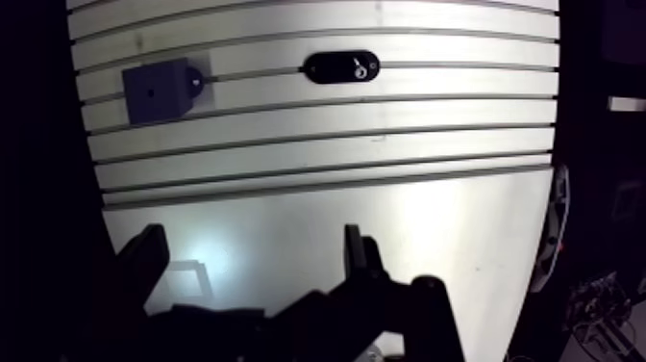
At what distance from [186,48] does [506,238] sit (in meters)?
0.628

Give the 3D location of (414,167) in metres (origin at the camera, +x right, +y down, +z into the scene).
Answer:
(0.151, -0.038, 0.568)

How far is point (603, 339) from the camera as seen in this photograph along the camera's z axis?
1.757 m

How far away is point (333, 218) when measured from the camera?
1.906 ft

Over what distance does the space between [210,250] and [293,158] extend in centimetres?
20.6

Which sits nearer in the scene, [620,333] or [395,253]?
[395,253]

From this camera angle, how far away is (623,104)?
60.96 inches

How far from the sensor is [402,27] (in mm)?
482

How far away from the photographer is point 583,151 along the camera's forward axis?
1662 millimetres

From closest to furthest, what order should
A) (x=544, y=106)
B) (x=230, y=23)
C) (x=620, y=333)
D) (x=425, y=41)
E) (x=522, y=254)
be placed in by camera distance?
(x=230, y=23), (x=425, y=41), (x=544, y=106), (x=522, y=254), (x=620, y=333)

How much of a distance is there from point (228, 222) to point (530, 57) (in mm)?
563

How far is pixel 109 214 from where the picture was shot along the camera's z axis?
1.774 feet

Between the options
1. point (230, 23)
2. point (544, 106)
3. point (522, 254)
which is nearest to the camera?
point (230, 23)

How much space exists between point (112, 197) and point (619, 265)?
3.036m

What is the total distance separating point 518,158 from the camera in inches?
22.69

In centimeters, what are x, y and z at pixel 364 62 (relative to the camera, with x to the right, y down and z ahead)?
(6.3, -17.8, 48.5)

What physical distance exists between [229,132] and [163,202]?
0.516 feet

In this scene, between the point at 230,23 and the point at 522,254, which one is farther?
the point at 522,254

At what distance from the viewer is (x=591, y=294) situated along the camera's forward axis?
1.913 m

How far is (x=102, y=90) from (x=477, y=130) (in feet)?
1.944

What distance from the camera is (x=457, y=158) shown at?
1.871ft

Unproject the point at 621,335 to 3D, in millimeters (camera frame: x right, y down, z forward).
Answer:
(2003, 956, 1686)

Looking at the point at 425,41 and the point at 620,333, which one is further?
the point at 620,333
